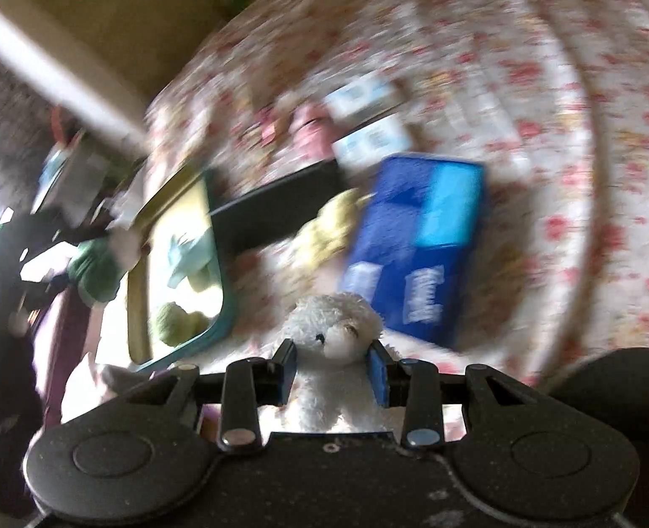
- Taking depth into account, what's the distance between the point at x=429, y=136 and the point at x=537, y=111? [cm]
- 12.7 centimeters.
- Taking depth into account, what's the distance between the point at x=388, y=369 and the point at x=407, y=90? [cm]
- 34.9 centimeters.
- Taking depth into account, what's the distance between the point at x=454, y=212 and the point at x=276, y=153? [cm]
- 27.1 centimeters.
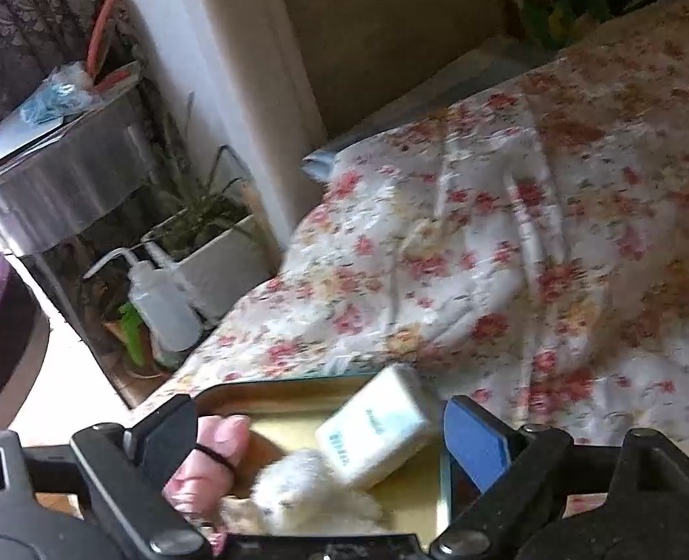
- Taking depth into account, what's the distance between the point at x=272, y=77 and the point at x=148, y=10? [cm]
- 26.7 centimeters.
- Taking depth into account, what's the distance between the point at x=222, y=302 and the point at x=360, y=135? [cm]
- 28.4 centimeters.
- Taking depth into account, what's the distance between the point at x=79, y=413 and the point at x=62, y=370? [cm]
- 18.5 centimeters.
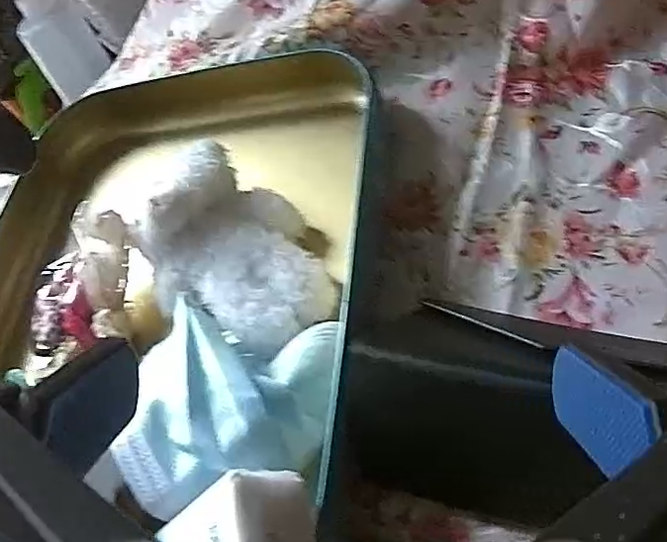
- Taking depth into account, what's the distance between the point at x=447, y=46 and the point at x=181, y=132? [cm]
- 15.2 centimeters.
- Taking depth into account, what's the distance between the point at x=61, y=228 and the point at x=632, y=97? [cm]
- 29.8 centimeters.
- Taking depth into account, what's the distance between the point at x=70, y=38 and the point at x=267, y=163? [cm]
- 36.8 centimeters.
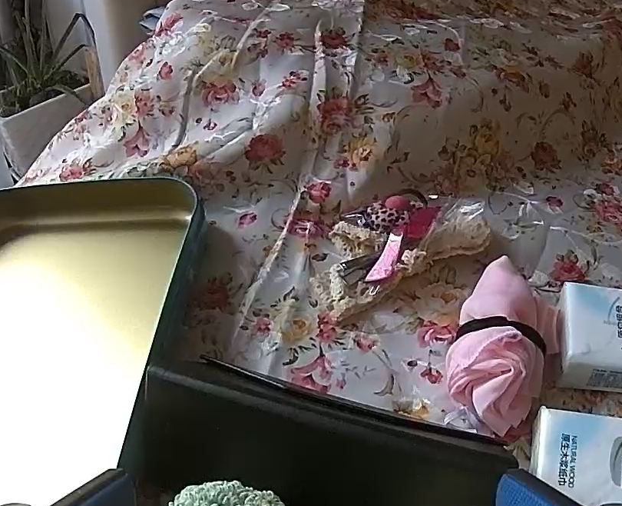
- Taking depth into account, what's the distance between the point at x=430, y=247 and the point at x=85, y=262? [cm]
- 22.3 centimeters.
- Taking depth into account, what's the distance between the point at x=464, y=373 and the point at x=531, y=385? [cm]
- 3.4 centimeters.
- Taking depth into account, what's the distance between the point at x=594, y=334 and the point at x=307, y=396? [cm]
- 14.7 centimeters.
